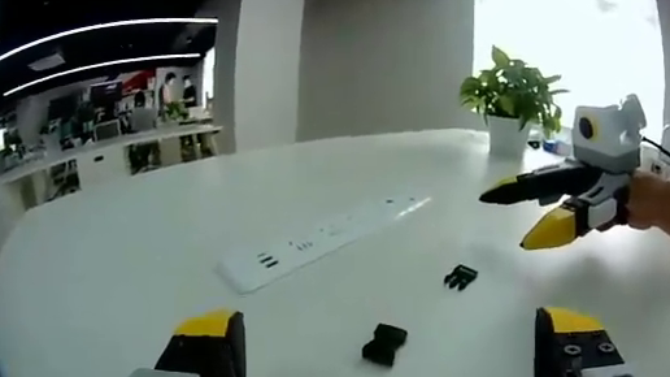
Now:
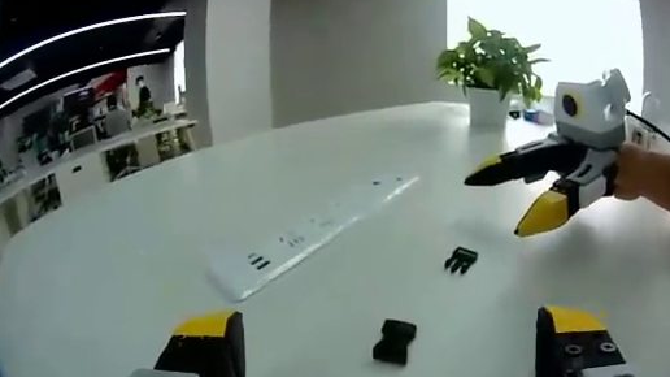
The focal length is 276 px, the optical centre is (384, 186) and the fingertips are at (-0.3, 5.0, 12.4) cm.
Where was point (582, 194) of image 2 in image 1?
[591, 214]
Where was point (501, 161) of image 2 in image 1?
[517, 181]
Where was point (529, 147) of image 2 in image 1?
[545, 169]
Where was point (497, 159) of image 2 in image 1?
[513, 179]
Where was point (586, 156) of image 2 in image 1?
[599, 179]
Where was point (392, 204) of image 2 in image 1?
[403, 221]
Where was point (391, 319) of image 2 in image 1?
[384, 324]
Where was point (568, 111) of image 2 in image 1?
[584, 134]
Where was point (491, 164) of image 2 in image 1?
[506, 183]
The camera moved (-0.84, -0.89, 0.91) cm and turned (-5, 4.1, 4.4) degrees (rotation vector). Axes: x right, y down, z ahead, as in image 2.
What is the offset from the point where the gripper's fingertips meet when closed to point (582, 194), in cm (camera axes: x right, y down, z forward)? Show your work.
Match in image 1: (591, 214)
Lens distortion: too large to triangulate
Depth by eye ≈ 19.4 cm
Right of the camera ≈ 17.1 cm
Down from the camera ≈ 0.7 cm
From the fingertips = (right, down, depth) - fingertips = (17.1, 0.7, 19.4) - (-0.3, 5.0, 12.4) = (17.4, -4.3, 7.0) cm
Would closing now pinch that exact spot? no
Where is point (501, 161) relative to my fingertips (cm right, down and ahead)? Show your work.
Match in image 1: (517, 181)
Lens distortion: too large to triangulate
Depth by eye ≈ 27.9 cm
Right of the camera ≈ 12.7 cm
Down from the camera ≈ -2.7 cm
From the fingertips = (right, down, depth) - fingertips = (12.7, -2.7, 27.9) - (-0.3, 5.0, 12.4) = (13.0, -7.7, 15.5) cm
Would closing now pinch that exact spot? no
